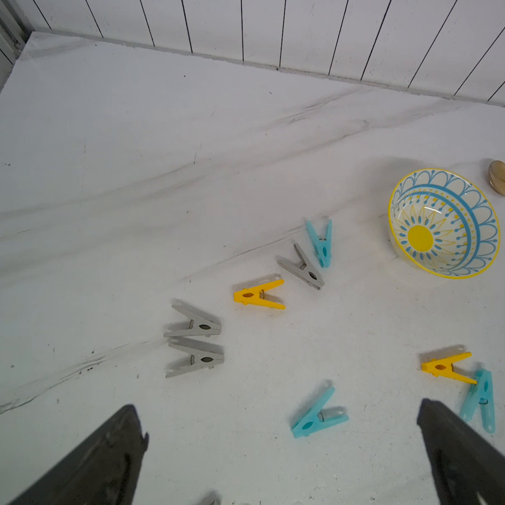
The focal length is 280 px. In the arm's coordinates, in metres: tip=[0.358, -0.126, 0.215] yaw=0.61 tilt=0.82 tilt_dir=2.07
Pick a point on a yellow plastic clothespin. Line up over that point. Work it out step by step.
Yellow plastic clothespin: at (250, 295)
Where the gripper would land: (249, 378)
Offset right in the picture ≈ -0.001 m
Offset up in the picture ≈ 0.079 m
Picture right, in the arm's axes = (cos(yaw), sin(yaw)) = (cos(0.61), sin(0.61)) = (0.820, 0.573)
Picture up, in the arm's axes = (-sin(yaw), cos(yaw)) = (-0.573, 0.820)
Move = offset right × picture right + offset up × picture up = -0.001 × (0.820, 0.573) + 0.079 × (-0.573, 0.820) = (-0.046, 0.064) m
Goal = tip + move = (0.358, -0.126) + (-0.046, 0.064) = (0.312, -0.062) m
Length of the move = √((-0.046)² + 0.064²) = 0.079 m
Lined up to begin with (within 0.02 m)? 0.079 ≥ 0.02, so no
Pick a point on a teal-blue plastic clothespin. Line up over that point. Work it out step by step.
Teal-blue plastic clothespin: at (480, 393)
Where the gripper would land: (249, 378)
Offset right in the picture ≈ 0.235 m
Offset up in the picture ≈ -0.014 m
Picture right, in the arm's axes = (cos(yaw), sin(yaw)) = (cos(0.61), sin(0.61)) = (0.820, 0.573)
Picture up, in the arm's axes = (-sin(yaw), cos(yaw)) = (-0.573, 0.820)
Move = offset right × picture right + offset up × picture up = 0.235 × (0.820, 0.573) + (-0.014) × (-0.573, 0.820) = (0.201, 0.123) m
Goal = tip + move = (0.358, -0.126) + (0.201, 0.123) = (0.559, -0.003) m
Length of the move = √(0.201² + 0.123²) = 0.236 m
Lined up to begin with (within 0.02 m)? 0.236 ≥ 0.02, so no
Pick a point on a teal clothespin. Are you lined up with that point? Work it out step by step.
Teal clothespin: at (323, 244)
Where the gripper would land: (249, 378)
Offset right in the picture ≈ 0.082 m
Offset up in the picture ≈ 0.134 m
Picture right, in the arm's axes = (cos(yaw), sin(yaw)) = (cos(0.61), sin(0.61)) = (0.820, 0.573)
Picture up, in the arm's axes = (-sin(yaw), cos(yaw)) = (-0.573, 0.820)
Move = offset right × picture right + offset up × picture up = 0.082 × (0.820, 0.573) + 0.134 × (-0.573, 0.820) = (-0.010, 0.157) m
Goal = tip + move = (0.358, -0.126) + (-0.010, 0.157) = (0.348, 0.031) m
Length of the move = √((-0.010)² + 0.157²) = 0.157 m
Lined up (within 0.02 m)? 0.157 ≥ 0.02, so no
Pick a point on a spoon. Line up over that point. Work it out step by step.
Spoon: at (502, 183)
Where the gripper would land: (249, 378)
Offset right in the picture ≈ 0.330 m
Offset up in the picture ≈ 0.224 m
Picture right, in the arm's axes = (cos(yaw), sin(yaw)) = (cos(0.61), sin(0.61)) = (0.820, 0.573)
Picture up, in the arm's axes = (-sin(yaw), cos(yaw)) = (-0.573, 0.820)
Move = offset right × picture right + offset up × picture up = 0.330 × (0.820, 0.573) + 0.224 × (-0.573, 0.820) = (0.142, 0.373) m
Goal = tip + move = (0.358, -0.126) + (0.142, 0.373) = (0.500, 0.247) m
Length of the move = √(0.142² + 0.373²) = 0.399 m
Lined up to begin with (within 0.02 m)? 0.399 ≥ 0.02, so no
